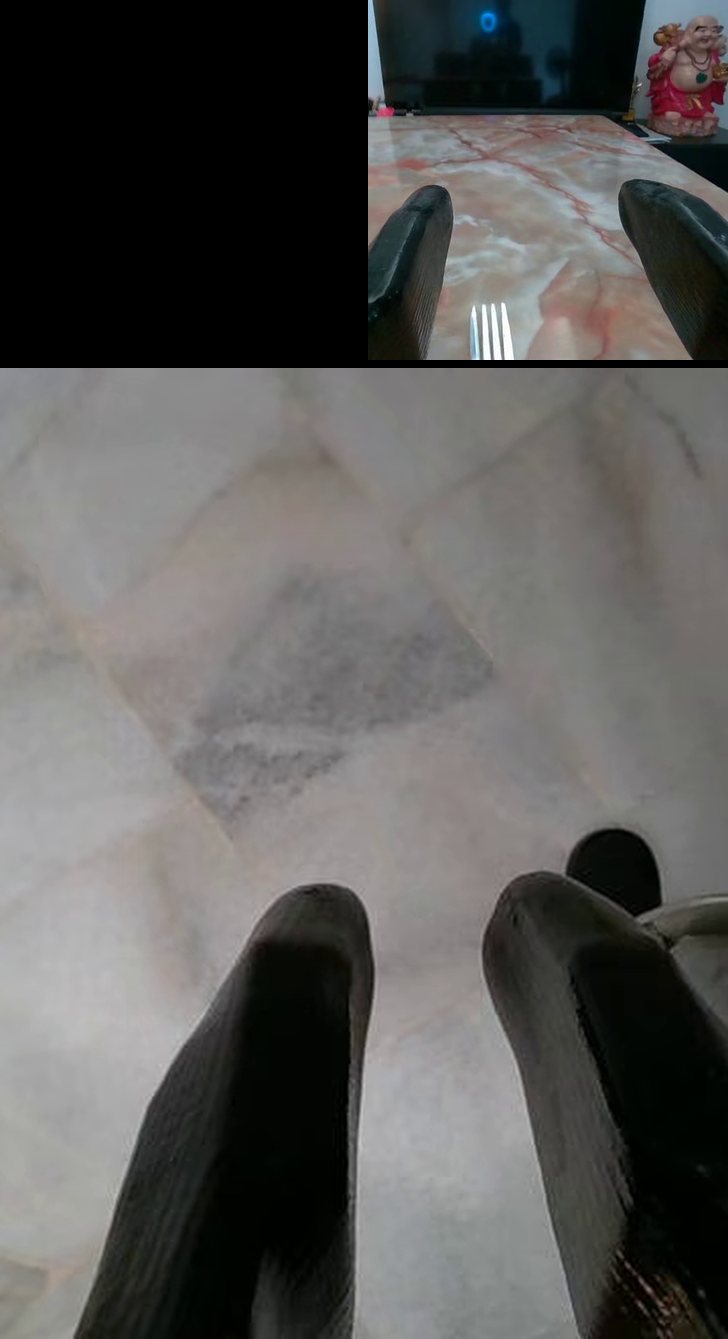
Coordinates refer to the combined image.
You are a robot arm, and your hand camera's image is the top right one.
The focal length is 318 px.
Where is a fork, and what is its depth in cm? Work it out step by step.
Position in the image: (495, 341)
Edges: (470, 332), (510, 332)
Apparent size = 510 − 470 = 40 px
Real size ≈ 2.5 cm
Distance from the camera = focal length × real size / apparent size = 318 × 2.5 / 40 = 19.9 cm
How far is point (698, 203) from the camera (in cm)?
7.4
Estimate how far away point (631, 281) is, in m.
0.240
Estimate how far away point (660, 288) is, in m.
0.082
